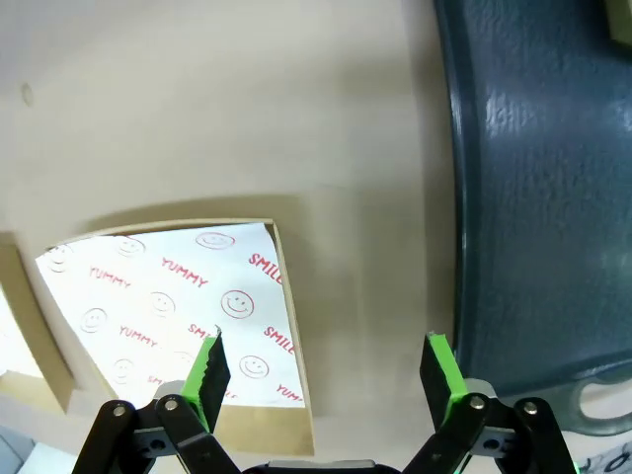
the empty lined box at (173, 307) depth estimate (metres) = 0.183
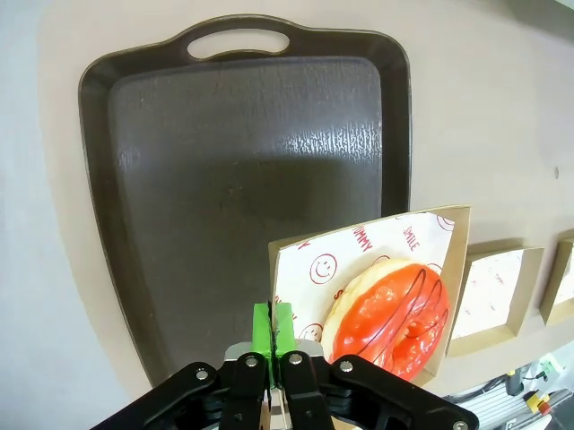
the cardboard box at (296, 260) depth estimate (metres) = 0.151
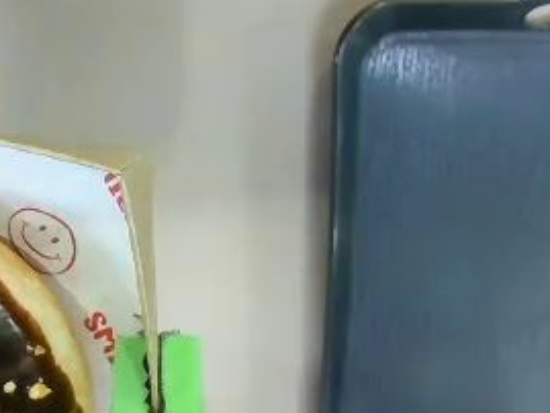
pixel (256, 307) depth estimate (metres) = 0.403
